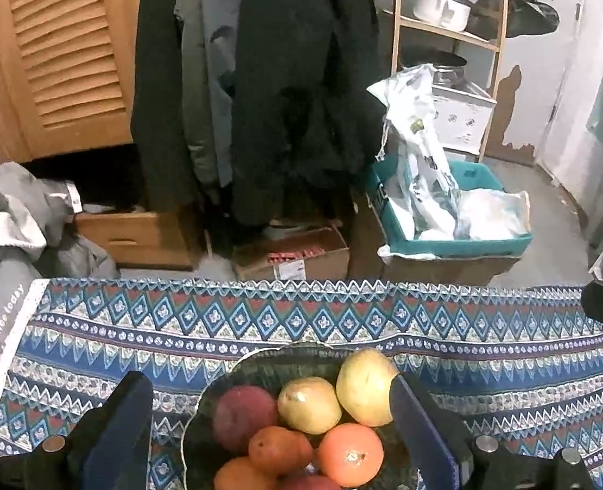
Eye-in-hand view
From where the picture was taken, the point at [55, 355] is about 34.6 cm away.
Between the point at [506, 322] and the point at [292, 234], the one that lies farther from the camera is the point at [292, 234].
The point at [263, 63] appears at a camera distance of 45.5 cm.
